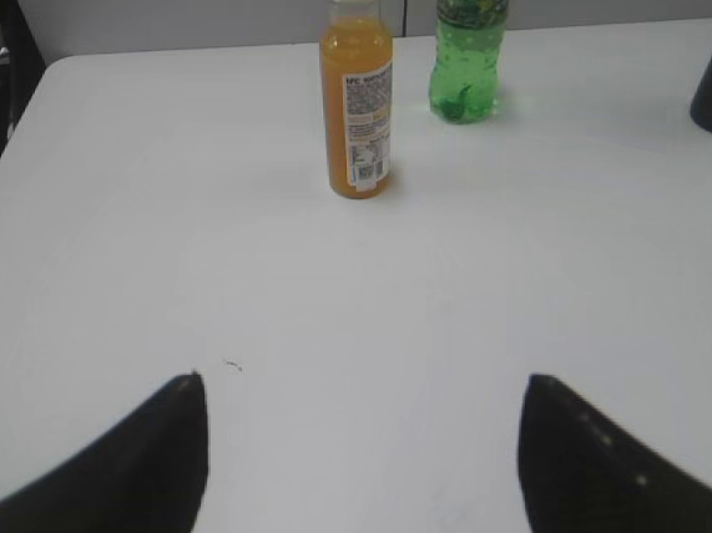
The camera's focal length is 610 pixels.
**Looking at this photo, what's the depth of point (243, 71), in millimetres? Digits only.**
637

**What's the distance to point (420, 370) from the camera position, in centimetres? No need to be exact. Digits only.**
40

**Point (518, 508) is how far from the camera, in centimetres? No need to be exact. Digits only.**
34

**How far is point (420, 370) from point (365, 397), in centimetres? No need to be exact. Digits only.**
4

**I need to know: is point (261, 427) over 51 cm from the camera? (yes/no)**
No.

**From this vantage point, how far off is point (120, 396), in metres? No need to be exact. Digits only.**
0.38

